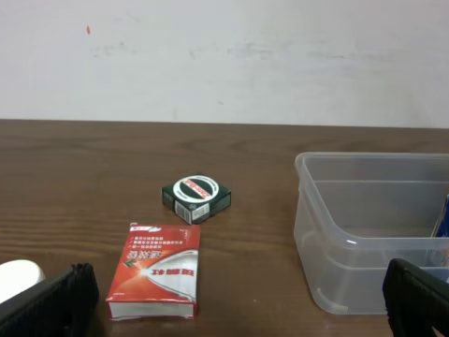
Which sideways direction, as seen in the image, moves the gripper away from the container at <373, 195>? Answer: left
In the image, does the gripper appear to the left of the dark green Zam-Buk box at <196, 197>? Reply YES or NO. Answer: NO
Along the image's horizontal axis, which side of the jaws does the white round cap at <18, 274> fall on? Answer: left
